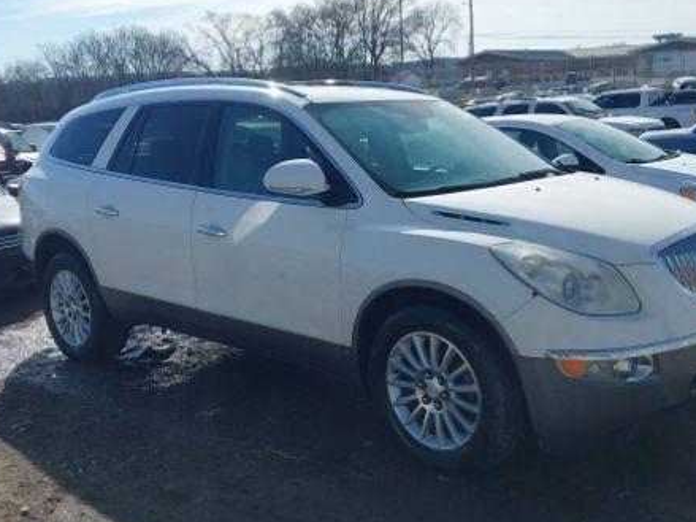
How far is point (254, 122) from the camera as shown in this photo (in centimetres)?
514

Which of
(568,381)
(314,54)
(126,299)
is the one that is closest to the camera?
(568,381)

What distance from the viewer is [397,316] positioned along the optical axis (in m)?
4.26

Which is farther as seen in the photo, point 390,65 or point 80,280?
point 390,65

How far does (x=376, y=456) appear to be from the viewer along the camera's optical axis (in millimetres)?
4567

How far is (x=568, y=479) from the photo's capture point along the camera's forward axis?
4.14 metres

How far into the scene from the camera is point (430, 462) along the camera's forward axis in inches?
168

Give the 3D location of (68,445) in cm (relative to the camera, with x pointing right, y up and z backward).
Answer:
(-160, -105, -501)

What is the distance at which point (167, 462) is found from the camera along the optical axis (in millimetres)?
4674

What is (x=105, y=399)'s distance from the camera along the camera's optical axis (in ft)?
18.9

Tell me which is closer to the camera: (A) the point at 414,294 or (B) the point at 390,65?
(A) the point at 414,294

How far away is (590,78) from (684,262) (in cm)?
5562

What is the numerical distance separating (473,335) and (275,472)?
1.30 m

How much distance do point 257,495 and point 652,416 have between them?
1884mm

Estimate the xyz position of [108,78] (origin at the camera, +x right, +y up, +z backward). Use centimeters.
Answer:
(-1560, 1187, -5761)

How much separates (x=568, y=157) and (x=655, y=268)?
2189 millimetres

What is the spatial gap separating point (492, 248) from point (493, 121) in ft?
18.9

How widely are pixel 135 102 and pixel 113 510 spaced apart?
293 cm

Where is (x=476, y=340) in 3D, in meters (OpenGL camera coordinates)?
(0.59, -0.36, -3.98)

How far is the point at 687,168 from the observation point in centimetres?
856

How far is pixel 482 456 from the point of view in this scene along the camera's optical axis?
13.3ft

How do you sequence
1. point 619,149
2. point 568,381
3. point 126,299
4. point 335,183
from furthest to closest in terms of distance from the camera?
point 619,149
point 126,299
point 335,183
point 568,381
